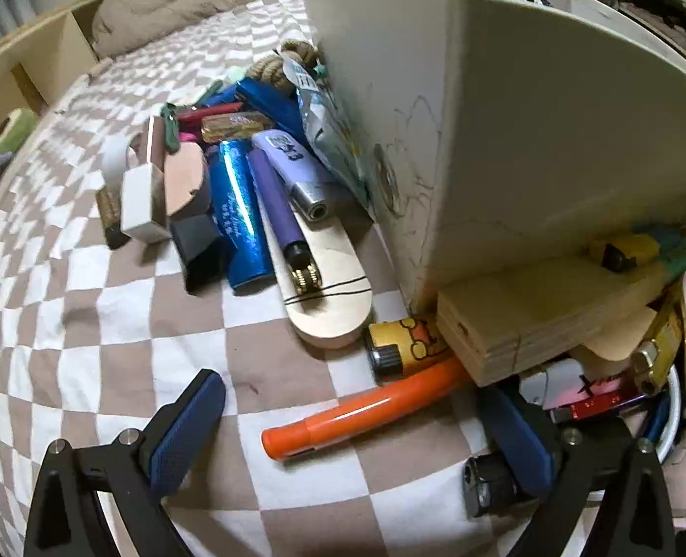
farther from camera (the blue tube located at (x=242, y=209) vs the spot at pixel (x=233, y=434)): the blue tube located at (x=242, y=209)
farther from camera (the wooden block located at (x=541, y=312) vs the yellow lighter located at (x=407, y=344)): the yellow lighter
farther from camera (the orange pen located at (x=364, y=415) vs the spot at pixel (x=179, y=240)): the spot at pixel (x=179, y=240)
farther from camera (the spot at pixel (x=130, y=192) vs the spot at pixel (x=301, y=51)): the spot at pixel (x=301, y=51)
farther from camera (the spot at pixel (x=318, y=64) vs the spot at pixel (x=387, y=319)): the spot at pixel (x=318, y=64)
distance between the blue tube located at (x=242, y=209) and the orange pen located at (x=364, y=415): 4.1 inches
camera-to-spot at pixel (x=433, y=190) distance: 2.2 inches
